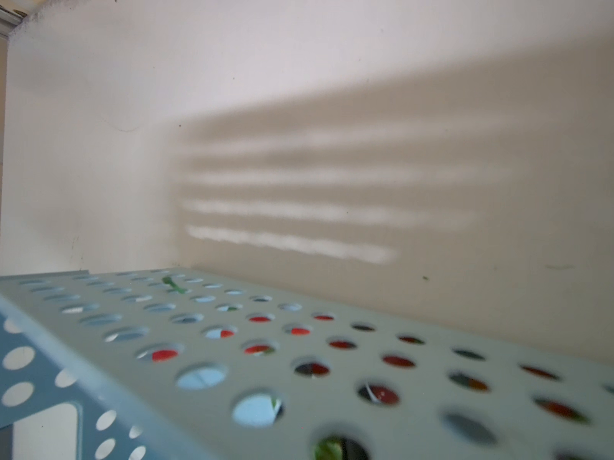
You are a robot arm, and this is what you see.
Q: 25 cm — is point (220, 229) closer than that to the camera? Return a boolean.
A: True
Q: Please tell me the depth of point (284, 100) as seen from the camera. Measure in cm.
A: Roughly 12.5 cm
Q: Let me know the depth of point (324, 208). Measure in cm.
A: Roughly 11.6 cm
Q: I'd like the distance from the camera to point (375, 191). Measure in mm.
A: Roughly 104 mm
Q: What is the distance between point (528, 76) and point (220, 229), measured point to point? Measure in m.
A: Roughly 0.146 m
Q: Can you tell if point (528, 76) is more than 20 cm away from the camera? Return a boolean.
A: False
